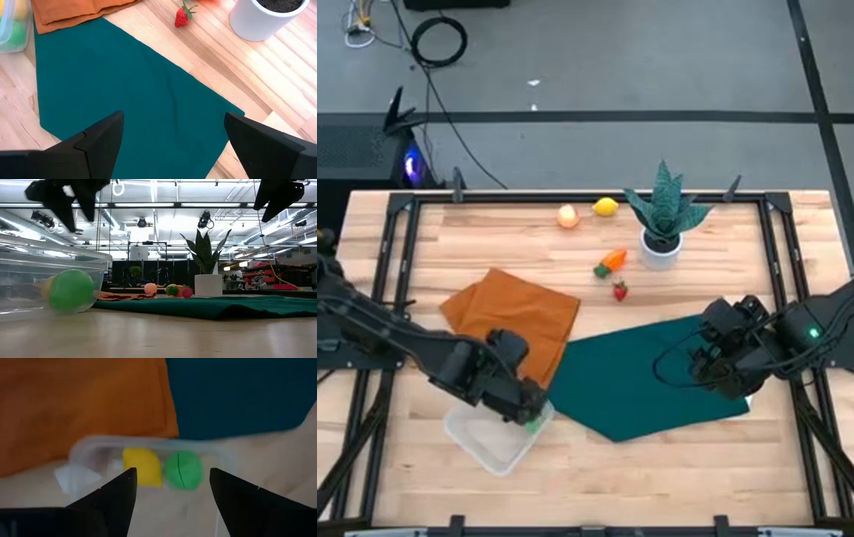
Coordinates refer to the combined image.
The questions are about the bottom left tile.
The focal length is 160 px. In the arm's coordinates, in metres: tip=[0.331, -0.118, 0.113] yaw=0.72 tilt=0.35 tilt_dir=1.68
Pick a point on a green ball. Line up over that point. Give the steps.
Green ball: at (183, 470)
Going straight down, the gripper lands at: (153, 460)
Gap right in the picture ≈ 0.033 m
Gap up in the picture ≈ -0.011 m
Picture right, in the arm's axes = (cos(yaw), sin(yaw)) = (cos(0.72), sin(0.72)) = (0.752, 0.659)
Picture up, in the arm's axes = (-sin(yaw), cos(yaw)) = (-0.659, 0.752)
Move = gap right · picture right + gap up · picture up = 0.033 · (0.752, 0.659) + (-0.011) · (-0.659, 0.752) = (0.032, 0.013) m
Goal = tip + move = (0.331, -0.118) + (0.032, 0.013) = (0.363, -0.105) m
Distance to move = √(0.032² + 0.013²) = 0.035 m
Lined up before moving (within 0.02 m)? 0.035 ≥ 0.02, so no
